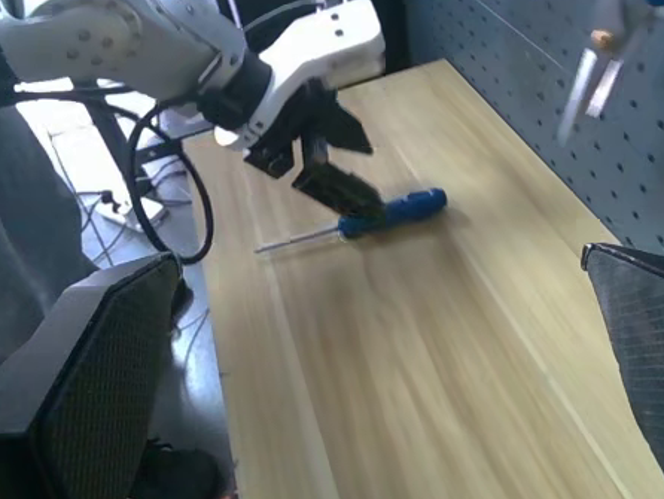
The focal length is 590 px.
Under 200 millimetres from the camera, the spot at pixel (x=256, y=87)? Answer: No
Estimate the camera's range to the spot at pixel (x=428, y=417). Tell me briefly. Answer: Looking through the camera, the spot at pixel (x=428, y=417) is about 343 millimetres away.
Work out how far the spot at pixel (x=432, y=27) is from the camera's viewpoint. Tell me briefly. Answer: The spot at pixel (x=432, y=27) sits 625 millimetres from the camera.
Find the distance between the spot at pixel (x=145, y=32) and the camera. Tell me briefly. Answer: In this image, the depth of the spot at pixel (x=145, y=32) is roughly 293 millimetres.
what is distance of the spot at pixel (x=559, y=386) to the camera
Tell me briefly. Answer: The distance from the camera to the spot at pixel (x=559, y=386) is 340 millimetres.
